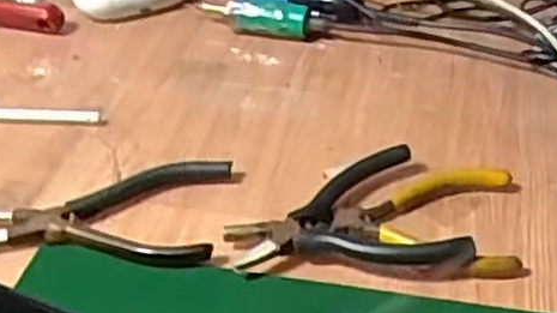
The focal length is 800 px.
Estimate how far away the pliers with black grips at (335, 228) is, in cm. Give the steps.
Edge pixels: (224, 238), (471, 239)
Physical size: about 13.8 cm
Size in pixels = sqrt((471 - 224)^2 + (239 - 238)^2) = 247 px
Depth = focal length * physical size / size in pixels = 800 * 13.8 / 247 = 44.7 cm
